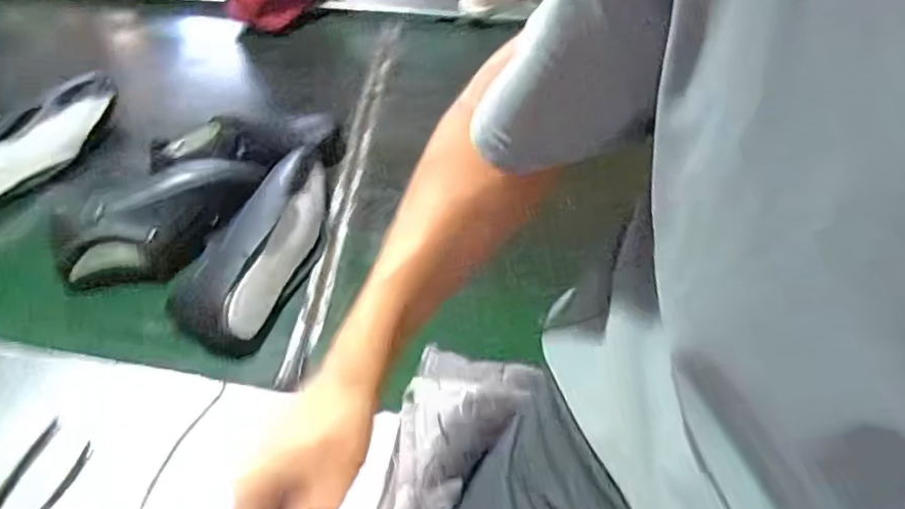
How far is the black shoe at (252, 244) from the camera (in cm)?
73.3
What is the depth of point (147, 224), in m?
0.725
